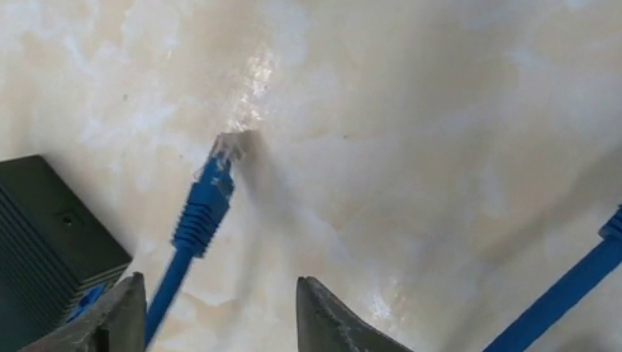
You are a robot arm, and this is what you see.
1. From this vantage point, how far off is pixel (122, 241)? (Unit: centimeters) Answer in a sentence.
Measured from the camera, pixel (122, 241) is 22 cm away.
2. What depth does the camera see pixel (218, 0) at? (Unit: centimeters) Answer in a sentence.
Relative to the camera, pixel (218, 0) sits at a depth of 19 cm.
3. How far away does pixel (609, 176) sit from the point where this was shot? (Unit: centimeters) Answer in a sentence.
The camera sees pixel (609, 176) at a depth of 15 cm.
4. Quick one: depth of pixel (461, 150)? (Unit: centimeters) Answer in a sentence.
The z-distance from the camera to pixel (461, 150) is 17 cm.
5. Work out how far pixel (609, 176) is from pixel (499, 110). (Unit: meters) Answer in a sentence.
Taking depth into account, pixel (609, 176) and pixel (499, 110) are 0.03 m apart.
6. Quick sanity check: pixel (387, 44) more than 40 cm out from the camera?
No.
